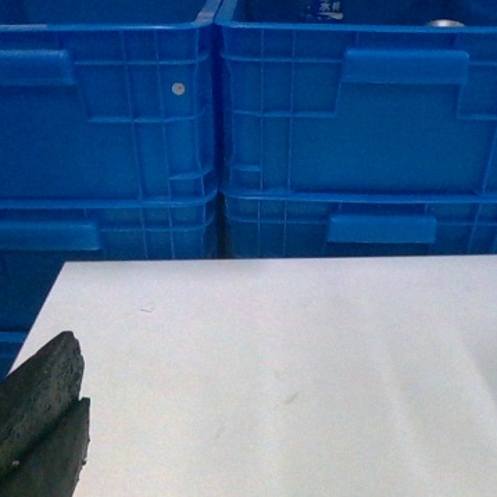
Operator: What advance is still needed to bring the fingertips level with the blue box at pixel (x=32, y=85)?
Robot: About 14.9 in along the axis.
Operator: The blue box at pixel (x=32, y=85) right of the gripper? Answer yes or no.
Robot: No
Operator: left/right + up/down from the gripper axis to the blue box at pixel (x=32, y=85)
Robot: The gripper should go 7.7 in left and 2.5 in down.
